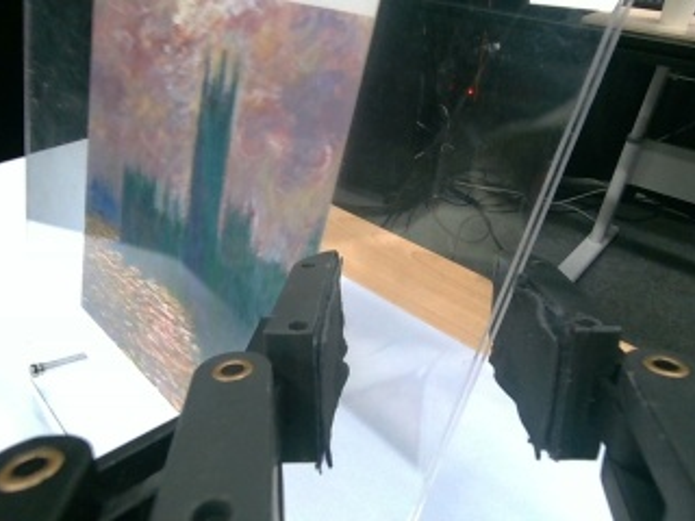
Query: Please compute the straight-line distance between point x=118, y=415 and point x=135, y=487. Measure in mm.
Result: 245mm.
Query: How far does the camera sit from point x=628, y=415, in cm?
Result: 6.4cm.
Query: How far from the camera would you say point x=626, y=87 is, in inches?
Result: 62.2in.
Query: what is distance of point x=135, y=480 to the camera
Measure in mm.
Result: 64mm.
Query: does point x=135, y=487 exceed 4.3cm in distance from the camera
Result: Yes.
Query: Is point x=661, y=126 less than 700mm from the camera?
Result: No.
